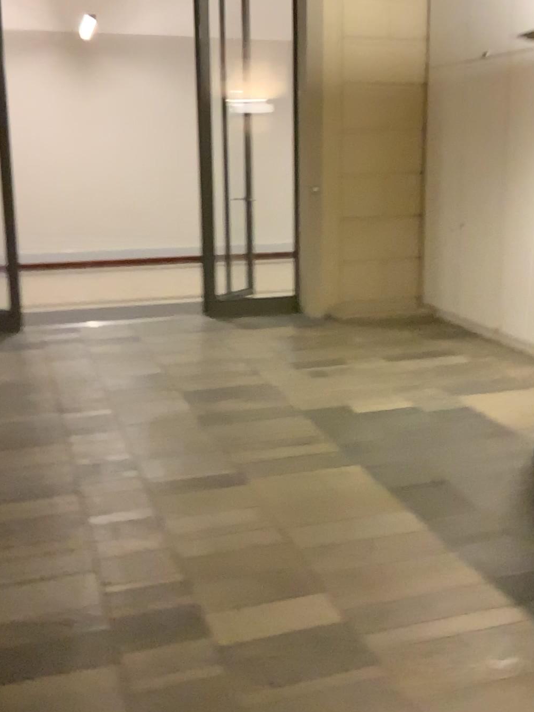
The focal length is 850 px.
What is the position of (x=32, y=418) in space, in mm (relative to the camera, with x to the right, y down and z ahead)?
(-1336, 352, 4969)

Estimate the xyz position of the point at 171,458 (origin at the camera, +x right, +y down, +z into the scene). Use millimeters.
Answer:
(-475, 509, 4350)

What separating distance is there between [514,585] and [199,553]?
3.87 feet

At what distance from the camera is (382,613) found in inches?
116

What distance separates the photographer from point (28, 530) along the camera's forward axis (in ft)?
11.8

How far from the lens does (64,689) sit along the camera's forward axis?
2.59 metres

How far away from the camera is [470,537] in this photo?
3456 mm

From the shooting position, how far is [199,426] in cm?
479

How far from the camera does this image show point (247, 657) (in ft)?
8.93

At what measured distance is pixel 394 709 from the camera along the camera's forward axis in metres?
2.46

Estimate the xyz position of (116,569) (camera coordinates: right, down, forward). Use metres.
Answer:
(-0.56, 0.79, 3.27)

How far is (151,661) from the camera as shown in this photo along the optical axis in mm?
2711

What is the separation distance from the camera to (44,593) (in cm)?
313
